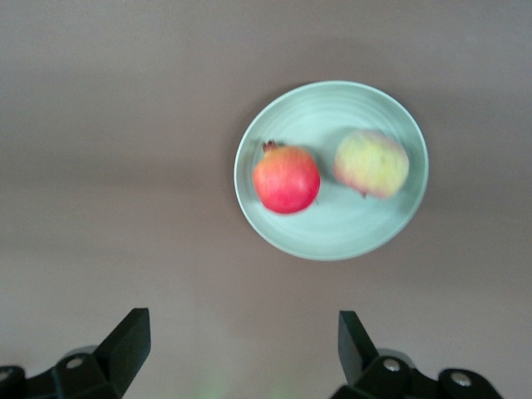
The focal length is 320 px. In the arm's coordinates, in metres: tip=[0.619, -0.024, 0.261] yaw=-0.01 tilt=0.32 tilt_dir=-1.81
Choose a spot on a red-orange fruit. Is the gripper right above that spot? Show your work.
Red-orange fruit: pixel (286, 180)
Going straight down, the gripper lands at: (269, 176)
Error right in the picture ≈ 0.018 m
Error up in the picture ≈ -0.004 m
Picture right, in the arm's axes = (cos(yaw), sin(yaw)) = (cos(-0.01), sin(-0.01)) = (1.000, -0.010)
Picture up, in the arm's axes = (-sin(yaw), cos(yaw)) = (0.010, 1.000)
Move = error right · picture right + error up · picture up = 0.018 · (1.000, -0.010) + (-0.004) · (0.010, 1.000) = (0.018, -0.004) m
Goal = tip + move = (0.619, -0.024) + (0.018, -0.004) = (0.637, -0.028) m
Distance to move = √(0.018² + (-0.004)²) = 0.018 m
Lined up (within 0.02 m)? 0.018 < 0.02, so yes
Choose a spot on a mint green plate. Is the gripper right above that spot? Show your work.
Mint green plate: pixel (332, 237)
Going straight down, the gripper lands at: (269, 176)
Error right in the picture ≈ 0.080 m
Error up in the picture ≈ -0.103 m
Picture right, in the arm's axes = (cos(yaw), sin(yaw)) = (cos(-0.01), sin(-0.01)) = (1.000, -0.010)
Picture up, in the arm's axes = (-sin(yaw), cos(yaw)) = (0.010, 1.000)
Move = error right · picture right + error up · picture up = 0.080 · (1.000, -0.010) + (-0.103) · (0.010, 1.000) = (0.079, -0.104) m
Goal = tip + move = (0.619, -0.024) + (0.079, -0.104) = (0.698, -0.128) m
Distance to move = √(0.079² + (-0.104)²) = 0.131 m
Lined up (within 0.02 m)? 0.131 ≥ 0.02, so no
